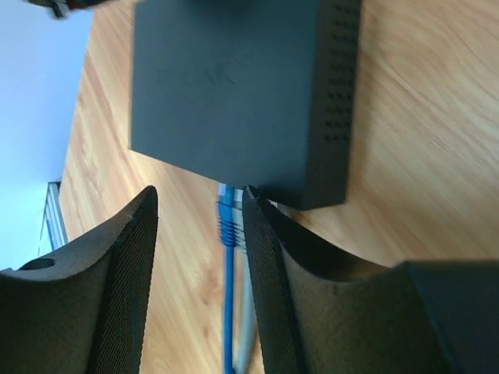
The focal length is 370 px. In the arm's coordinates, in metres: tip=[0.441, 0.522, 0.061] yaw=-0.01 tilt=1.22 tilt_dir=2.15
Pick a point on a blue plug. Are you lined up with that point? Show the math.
Blue plug: at (229, 220)
Going straight down, the gripper lands at: (276, 188)
Offset right in the image ≈ -0.019 m
Offset up in the image ≈ -0.016 m
Image right, in the arm's axes = (cos(yaw), sin(yaw)) = (cos(-0.01), sin(-0.01)) = (1.000, -0.010)
Image up, in the arm's axes = (-sin(yaw), cos(yaw)) = (0.010, 1.000)
Move = offset right × image right + offset up × image up = -0.019 × (1.000, -0.010) + (-0.016) × (0.010, 1.000) = (-0.019, -0.016) m
New position = tip + move = (0.441, 0.522) + (-0.019, -0.016) = (0.422, 0.506) m
Distance to move = √((-0.019)² + (-0.016)²) = 0.025 m
Lined up (within 0.02 m)? 0.025 ≥ 0.02, so no
